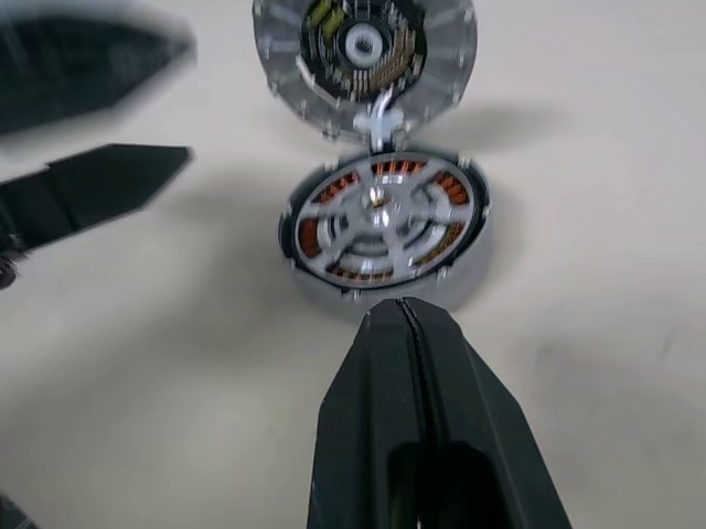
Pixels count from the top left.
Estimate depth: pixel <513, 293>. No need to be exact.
18 centimetres

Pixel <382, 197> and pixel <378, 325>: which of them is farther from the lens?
pixel <382, 197>

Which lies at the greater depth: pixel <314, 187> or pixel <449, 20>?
pixel <314, 187>

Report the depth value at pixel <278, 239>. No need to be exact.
19 centimetres

